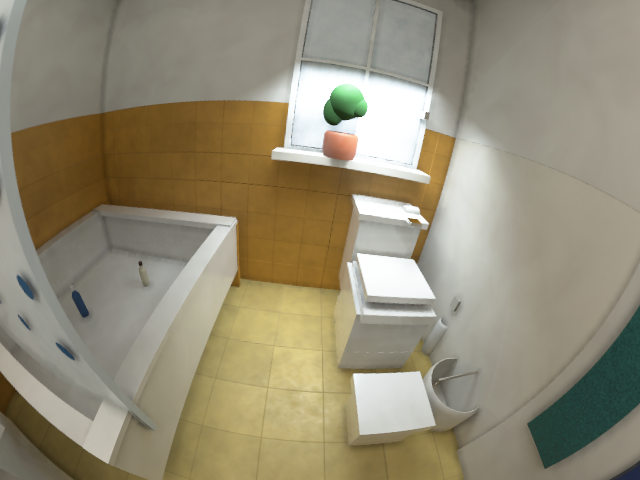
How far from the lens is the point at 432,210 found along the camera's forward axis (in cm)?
164.5

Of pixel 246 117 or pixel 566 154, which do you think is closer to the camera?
pixel 566 154

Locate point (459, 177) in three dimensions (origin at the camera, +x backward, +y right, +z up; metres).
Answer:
(-1.356, 0.895, 0.401)

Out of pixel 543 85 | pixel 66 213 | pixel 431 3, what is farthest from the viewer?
pixel 66 213

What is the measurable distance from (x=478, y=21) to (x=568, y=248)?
60.14 inches

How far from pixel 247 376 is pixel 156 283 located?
841mm

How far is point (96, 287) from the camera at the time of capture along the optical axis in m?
1.146

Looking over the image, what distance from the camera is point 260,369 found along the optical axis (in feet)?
4.038

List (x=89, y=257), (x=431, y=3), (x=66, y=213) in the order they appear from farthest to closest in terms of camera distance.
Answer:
1. (x=89, y=257)
2. (x=66, y=213)
3. (x=431, y=3)

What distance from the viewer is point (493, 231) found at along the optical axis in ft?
3.343

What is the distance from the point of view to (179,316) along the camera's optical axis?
0.800 metres

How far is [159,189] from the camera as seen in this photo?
5.047 feet

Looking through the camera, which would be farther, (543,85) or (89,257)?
(89,257)

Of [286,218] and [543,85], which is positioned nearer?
[543,85]

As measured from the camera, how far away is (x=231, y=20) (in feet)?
3.321

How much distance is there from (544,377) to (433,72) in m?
1.689

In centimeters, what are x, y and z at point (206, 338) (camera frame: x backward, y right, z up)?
(-112.4, -60.0, -52.1)

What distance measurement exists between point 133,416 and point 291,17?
199.0 cm

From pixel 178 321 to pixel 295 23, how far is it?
5.529 feet

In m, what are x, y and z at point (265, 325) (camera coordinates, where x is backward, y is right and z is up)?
(-1.535, -0.364, -0.571)

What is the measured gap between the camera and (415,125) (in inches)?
53.02

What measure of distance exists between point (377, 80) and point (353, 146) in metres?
0.471

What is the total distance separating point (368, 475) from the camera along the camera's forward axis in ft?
2.426
